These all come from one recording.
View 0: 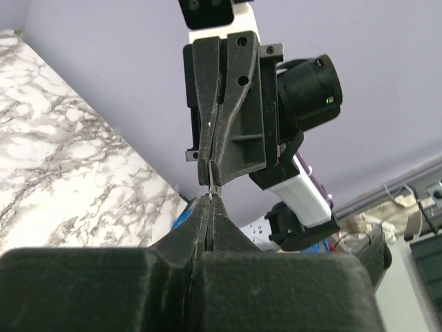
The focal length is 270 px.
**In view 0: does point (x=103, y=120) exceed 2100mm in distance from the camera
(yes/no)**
No.

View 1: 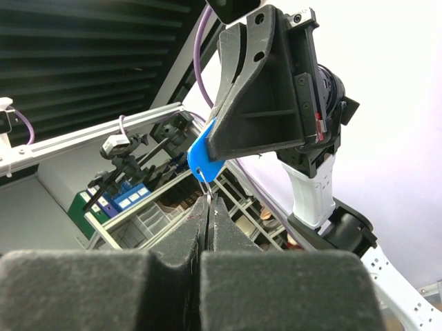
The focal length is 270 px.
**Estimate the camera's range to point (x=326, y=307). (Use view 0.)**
About 29mm.

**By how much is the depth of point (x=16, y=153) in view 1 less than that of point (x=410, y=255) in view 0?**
1955mm.

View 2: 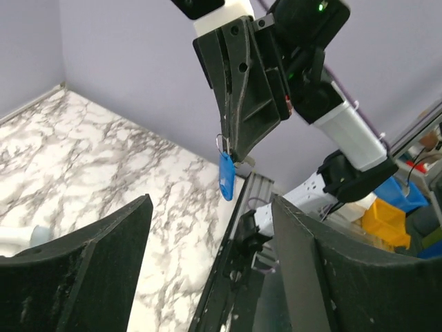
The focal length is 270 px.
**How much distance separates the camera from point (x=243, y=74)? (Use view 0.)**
About 190mm.

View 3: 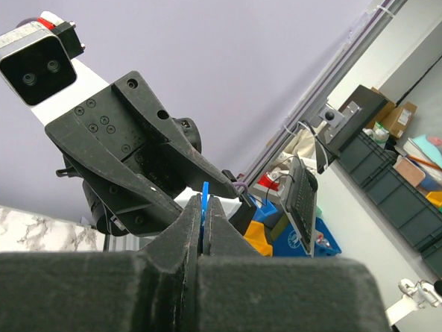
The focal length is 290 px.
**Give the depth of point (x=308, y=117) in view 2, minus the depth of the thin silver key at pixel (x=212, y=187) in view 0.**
245mm.

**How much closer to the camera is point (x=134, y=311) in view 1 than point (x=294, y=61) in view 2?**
293mm.

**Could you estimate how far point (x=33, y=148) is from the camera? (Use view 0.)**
About 645mm.

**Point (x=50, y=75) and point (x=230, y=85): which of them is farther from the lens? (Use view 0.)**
Point (x=50, y=75).

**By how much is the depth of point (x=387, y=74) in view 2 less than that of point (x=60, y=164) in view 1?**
1868mm.

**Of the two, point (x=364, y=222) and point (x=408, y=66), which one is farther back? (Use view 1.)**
Point (x=408, y=66).

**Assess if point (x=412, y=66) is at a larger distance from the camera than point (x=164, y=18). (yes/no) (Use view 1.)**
No.

